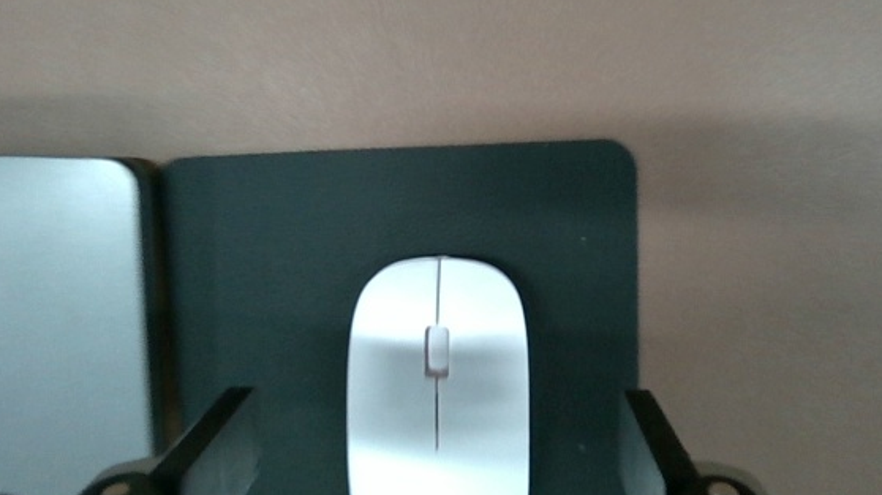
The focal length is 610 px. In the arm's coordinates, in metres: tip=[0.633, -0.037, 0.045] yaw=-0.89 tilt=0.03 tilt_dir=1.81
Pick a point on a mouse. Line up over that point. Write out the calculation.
Mouse: pixel (438, 343)
Going straight down, the gripper lands at: (447, 383)
Gap right in the image: about -0.003 m
Gap up in the image: about 0.013 m
Image right, in the arm's axes = (cos(yaw), sin(yaw)) = (cos(-0.89), sin(-0.89)) = (0.629, -0.777)
Image up, in the arm's axes = (-sin(yaw), cos(yaw)) = (0.777, 0.629)
Move = gap right * image right + gap up * image up = -0.003 * (0.629, -0.777) + 0.013 * (0.777, 0.629) = (0.008, 0.011) m
New position = tip + move = (0.633, -0.037) + (0.008, 0.011) = (0.641, -0.026) m
Distance to move = sqrt(0.008^2 + 0.011^2) = 0.014 m
Lined up already (within 0.02 m)? 0.014 < 0.02, so yes
